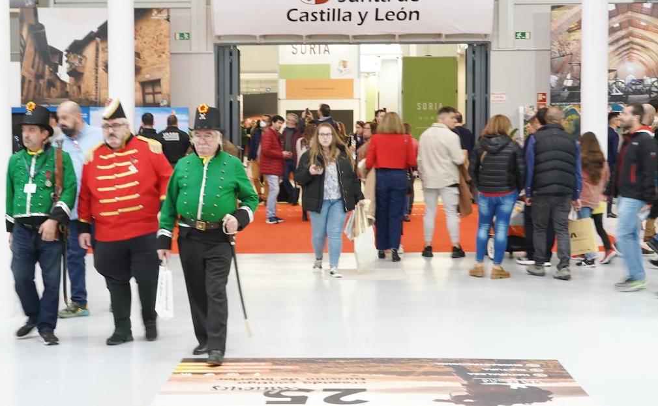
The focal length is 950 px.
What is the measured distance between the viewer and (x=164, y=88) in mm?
15680

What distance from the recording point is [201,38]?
1602 cm

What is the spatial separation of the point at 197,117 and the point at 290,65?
17.5 metres

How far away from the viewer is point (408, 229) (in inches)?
502

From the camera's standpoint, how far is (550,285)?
8.30m

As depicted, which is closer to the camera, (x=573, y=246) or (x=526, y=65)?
(x=573, y=246)

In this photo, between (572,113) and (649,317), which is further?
(572,113)

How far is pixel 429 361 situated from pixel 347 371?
55 cm

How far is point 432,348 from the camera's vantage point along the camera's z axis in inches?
228

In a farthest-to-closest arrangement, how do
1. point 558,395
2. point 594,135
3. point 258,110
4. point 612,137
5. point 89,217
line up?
point 258,110, point 612,137, point 594,135, point 89,217, point 558,395

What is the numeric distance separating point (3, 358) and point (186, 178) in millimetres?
1537

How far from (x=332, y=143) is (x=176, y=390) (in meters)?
4.22

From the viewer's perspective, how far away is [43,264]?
19.4 feet

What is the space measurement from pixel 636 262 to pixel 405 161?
8.56 ft

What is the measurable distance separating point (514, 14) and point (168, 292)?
38.7ft

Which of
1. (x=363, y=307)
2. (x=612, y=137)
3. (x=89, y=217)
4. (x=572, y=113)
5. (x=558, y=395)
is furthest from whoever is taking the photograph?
(x=572, y=113)

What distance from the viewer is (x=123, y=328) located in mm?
5934

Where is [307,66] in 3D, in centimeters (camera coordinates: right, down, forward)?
(-52, -326, 2263)

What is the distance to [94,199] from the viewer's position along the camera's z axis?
18.8ft

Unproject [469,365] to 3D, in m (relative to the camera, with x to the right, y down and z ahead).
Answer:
(0.78, 0.90, 5.28)

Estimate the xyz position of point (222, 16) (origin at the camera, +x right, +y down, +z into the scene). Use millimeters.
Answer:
(-1760, -3069, 15532)

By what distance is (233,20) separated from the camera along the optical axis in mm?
15575

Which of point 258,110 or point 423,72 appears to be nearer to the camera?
point 423,72
